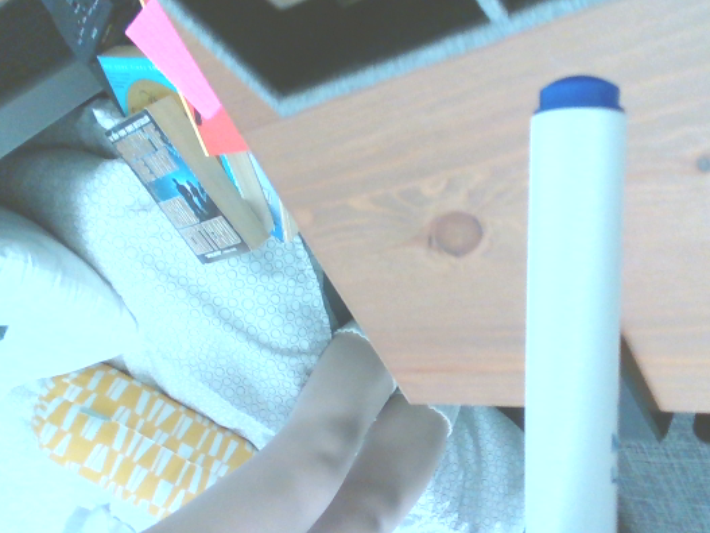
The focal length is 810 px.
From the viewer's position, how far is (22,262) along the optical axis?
1086 mm

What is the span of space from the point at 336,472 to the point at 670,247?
675mm

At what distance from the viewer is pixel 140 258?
3.755 feet

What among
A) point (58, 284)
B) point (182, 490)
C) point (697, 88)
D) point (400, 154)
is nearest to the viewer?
point (697, 88)

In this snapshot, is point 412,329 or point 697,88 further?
point 412,329

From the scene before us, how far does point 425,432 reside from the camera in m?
1.030

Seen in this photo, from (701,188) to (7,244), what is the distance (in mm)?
981

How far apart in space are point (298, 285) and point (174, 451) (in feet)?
2.052

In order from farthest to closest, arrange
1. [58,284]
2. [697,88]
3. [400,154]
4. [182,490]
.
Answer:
[182,490]
[58,284]
[400,154]
[697,88]

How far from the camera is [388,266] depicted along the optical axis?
40.3cm

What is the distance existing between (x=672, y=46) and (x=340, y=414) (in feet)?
2.472

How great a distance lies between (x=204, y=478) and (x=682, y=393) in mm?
1271

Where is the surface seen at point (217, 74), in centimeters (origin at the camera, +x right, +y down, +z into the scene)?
(-6.2, -8.7, 37.6)

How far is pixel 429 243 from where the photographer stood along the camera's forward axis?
377mm

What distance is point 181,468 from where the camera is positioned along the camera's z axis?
151.2cm

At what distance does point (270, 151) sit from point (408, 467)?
2.245ft

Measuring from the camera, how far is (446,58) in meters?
0.308

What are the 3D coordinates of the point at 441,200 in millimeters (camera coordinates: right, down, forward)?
(38, -29, 356)

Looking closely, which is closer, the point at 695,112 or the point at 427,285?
the point at 695,112

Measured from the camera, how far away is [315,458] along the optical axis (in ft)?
2.998

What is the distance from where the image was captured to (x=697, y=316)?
0.324 m

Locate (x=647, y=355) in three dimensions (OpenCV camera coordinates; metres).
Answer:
(0.128, 0.039, 0.355)

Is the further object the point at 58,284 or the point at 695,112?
the point at 58,284
